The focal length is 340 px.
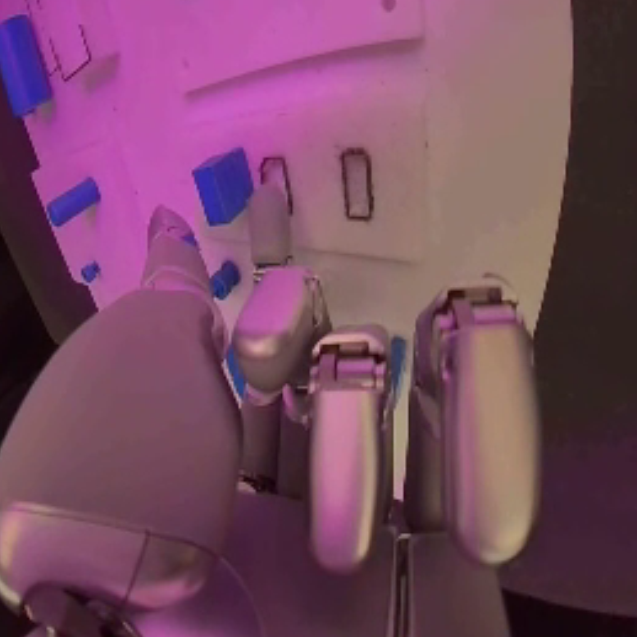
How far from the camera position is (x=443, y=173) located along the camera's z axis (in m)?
0.117

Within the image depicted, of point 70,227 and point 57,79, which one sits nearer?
point 57,79

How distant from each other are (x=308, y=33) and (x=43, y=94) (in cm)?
21.3

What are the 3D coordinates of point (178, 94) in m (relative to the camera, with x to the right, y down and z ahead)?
(-0.065, -0.089, 0.139)

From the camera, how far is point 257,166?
0.462ft

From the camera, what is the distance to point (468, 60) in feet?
0.310

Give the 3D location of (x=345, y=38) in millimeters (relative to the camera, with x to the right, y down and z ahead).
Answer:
(14, -75, 100)

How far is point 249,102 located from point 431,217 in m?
0.083

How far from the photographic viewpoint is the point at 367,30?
0.096 metres

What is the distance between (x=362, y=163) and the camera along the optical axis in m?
0.122

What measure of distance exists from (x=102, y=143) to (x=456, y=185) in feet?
0.687

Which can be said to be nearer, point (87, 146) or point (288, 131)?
point (288, 131)

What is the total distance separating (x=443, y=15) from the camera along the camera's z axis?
0.293 feet

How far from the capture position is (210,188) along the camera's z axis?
12.2 cm

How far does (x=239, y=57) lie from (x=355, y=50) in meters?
0.047

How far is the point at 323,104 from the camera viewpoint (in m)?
0.117

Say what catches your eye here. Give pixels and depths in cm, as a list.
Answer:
- small blue block [222,185]: 12.5 cm

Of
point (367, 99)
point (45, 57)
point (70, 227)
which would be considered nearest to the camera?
point (367, 99)
